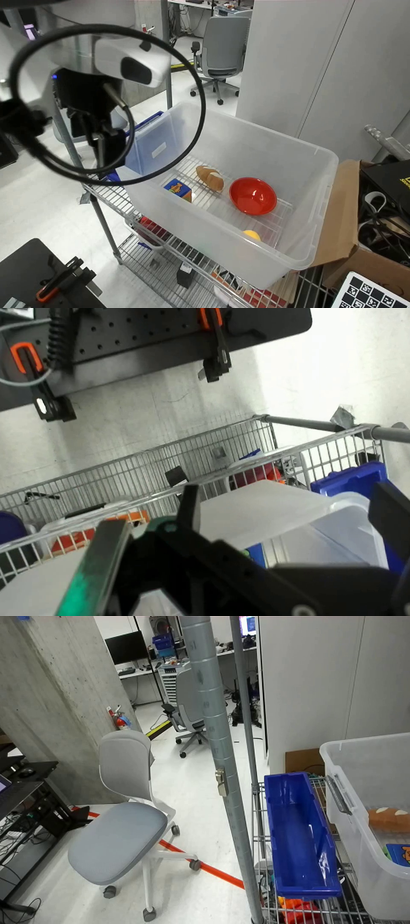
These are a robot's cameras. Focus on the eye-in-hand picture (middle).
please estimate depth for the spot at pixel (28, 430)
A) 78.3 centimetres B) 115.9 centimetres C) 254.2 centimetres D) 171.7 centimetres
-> B)
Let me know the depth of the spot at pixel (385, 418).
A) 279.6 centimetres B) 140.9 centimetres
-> B)
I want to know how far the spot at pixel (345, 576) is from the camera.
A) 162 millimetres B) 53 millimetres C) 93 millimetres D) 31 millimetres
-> C)
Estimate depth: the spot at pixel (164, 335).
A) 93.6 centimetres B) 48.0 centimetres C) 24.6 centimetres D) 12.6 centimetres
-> B)
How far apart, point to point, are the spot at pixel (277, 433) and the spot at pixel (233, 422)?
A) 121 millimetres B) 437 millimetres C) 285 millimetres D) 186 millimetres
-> D)
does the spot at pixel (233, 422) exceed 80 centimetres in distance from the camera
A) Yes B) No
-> A)
